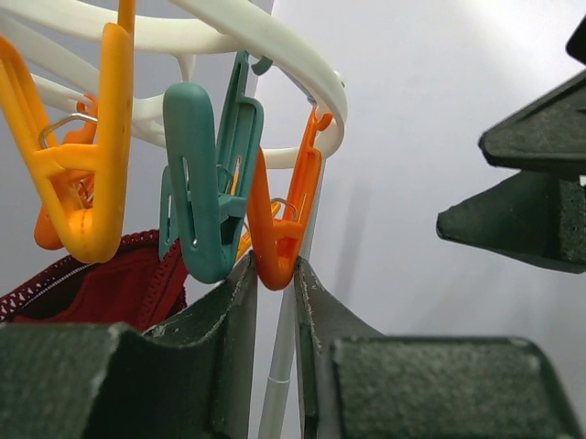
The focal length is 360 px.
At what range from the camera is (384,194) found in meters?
0.491

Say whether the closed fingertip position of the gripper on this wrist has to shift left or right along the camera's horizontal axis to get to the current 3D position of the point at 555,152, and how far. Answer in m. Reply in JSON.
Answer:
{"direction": "right", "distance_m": 0.096}

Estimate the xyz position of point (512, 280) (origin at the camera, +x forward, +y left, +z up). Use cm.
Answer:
(40.9, -25.4, -6.8)

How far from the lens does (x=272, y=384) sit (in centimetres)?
36.5

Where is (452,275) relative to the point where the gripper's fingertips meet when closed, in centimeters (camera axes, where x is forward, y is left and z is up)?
(28.9, -20.4, -4.9)

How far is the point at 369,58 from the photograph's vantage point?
53.6 cm

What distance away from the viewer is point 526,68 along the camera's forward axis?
1.431 ft

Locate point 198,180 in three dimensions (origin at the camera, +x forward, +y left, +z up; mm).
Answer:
(95, 25, 11)

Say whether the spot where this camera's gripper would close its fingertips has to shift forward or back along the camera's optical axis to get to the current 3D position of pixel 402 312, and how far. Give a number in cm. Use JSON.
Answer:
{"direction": "forward", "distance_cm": 31.0}

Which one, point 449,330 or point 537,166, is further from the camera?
point 449,330

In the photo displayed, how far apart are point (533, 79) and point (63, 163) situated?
51.5 cm

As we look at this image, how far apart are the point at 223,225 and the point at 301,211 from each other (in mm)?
40

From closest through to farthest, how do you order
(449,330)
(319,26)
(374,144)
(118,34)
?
(118,34) < (449,330) < (374,144) < (319,26)

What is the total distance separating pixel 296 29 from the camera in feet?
1.981

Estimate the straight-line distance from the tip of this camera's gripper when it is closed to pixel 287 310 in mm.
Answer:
230

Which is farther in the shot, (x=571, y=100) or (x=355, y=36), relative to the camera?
(x=355, y=36)

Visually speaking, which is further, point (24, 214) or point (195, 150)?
point (24, 214)

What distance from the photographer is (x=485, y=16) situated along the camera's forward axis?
0.472m

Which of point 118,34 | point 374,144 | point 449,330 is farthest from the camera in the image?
point 374,144

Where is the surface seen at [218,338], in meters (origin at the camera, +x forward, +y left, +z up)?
(0.070, 0.014, -0.023)

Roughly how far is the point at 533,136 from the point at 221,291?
0.119 meters

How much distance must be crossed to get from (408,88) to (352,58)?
0.108 metres

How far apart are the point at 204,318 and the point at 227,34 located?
0.076 m

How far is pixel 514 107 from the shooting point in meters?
0.436

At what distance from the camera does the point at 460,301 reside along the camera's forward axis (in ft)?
1.413

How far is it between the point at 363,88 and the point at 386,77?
0.116 ft

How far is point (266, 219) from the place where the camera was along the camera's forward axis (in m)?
0.131
